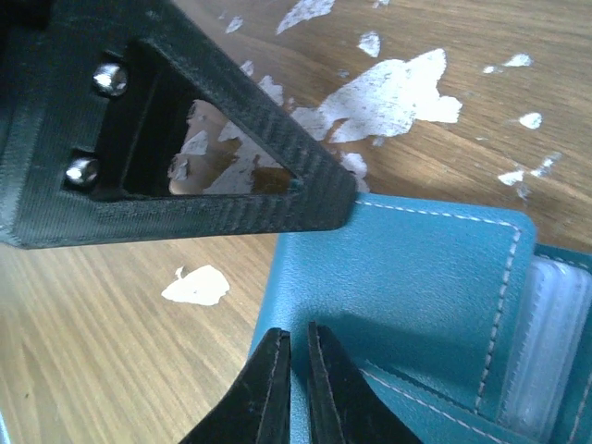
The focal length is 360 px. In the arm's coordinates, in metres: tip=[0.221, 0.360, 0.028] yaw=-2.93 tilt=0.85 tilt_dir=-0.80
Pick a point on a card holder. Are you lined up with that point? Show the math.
Card holder: at (416, 284)
Going straight down, the gripper lands at: (299, 347)
Gap right in the picture ≈ 0.031 m
Gap up in the picture ≈ 0.016 m
Picture right, in the arm's axes = (cos(yaw), sin(yaw)) = (cos(-2.93), sin(-2.93)) = (-0.978, -0.210)
Picture up, in the arm's axes = (-sin(yaw), cos(yaw)) = (0.210, -0.978)
Move = gap right × picture right + gap up × picture up = 0.031 × (-0.978, -0.210) + 0.016 × (0.210, -0.978) = (-0.027, -0.022) m
Goal = tip + move = (0.221, 0.360) + (-0.027, -0.022) = (0.194, 0.338) m
Length of the move = √((-0.027)² + (-0.022)²) = 0.035 m
Lined up (within 0.02 m)? 0.035 ≥ 0.02, so no
